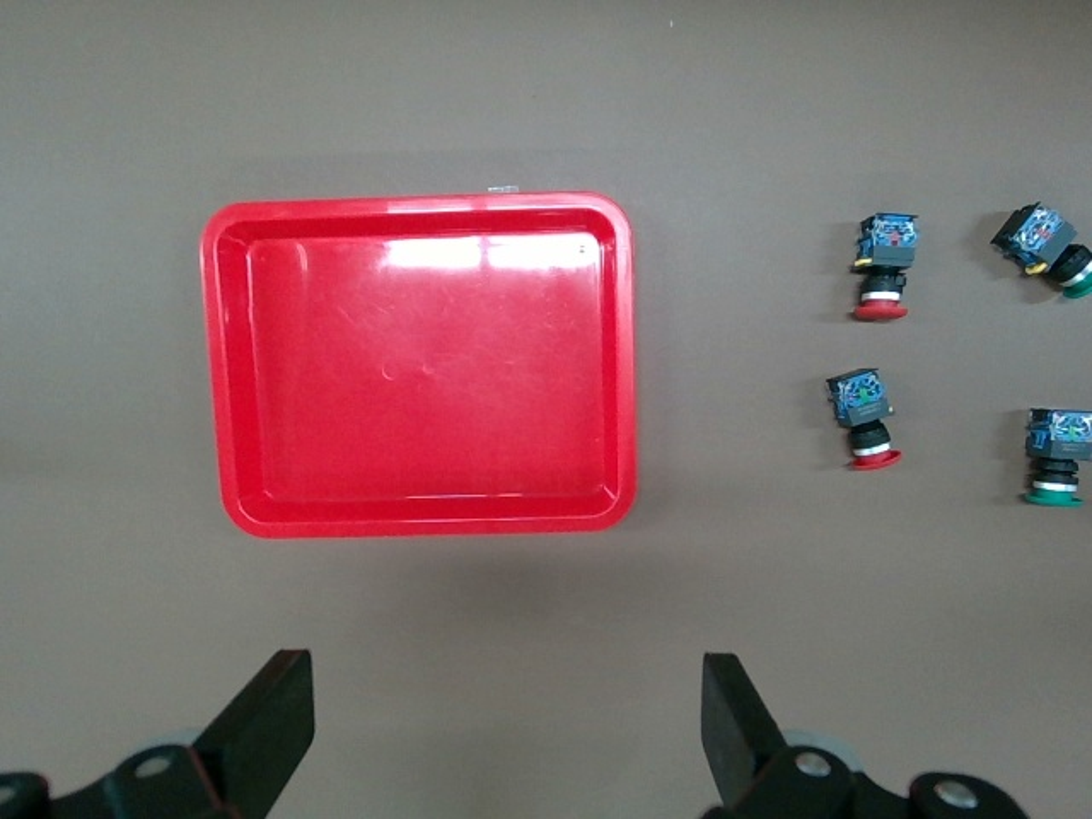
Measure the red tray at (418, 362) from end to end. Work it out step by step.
Physical span ≈ 33.3 cm
Edges: (210, 371), (634, 360)
Span in the image = √((634 − 210)² + (371 − 360)²) = 424 px
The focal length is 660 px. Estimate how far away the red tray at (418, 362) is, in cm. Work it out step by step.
Distance from the camera = focal length × physical span ÷ span in the image = 660 × 33.3 ÷ 424 = 51.8 cm
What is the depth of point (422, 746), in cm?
58.2
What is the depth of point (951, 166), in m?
0.523
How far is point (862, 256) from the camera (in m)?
0.519
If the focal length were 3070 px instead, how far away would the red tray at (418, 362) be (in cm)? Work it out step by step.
Distance from the camera = focal length × physical span ÷ span in the image = 3070 × 33.3 ÷ 424 = 241.1 cm
